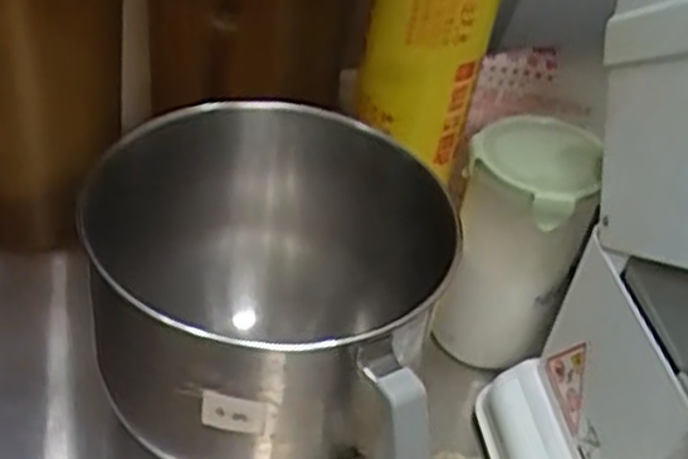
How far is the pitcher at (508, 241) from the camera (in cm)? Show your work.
Opposite edges: (545, 116), (493, 369)
Physical size: about 19.8 cm
Size in the image = sqrt((545 - 493)^2 + (369 - 116)^2) = 258 px
Focal length: about 900 px
Distance from the camera = focal length * physical size / size in the image = 900 * 19.8 / 258 = 69.1 cm
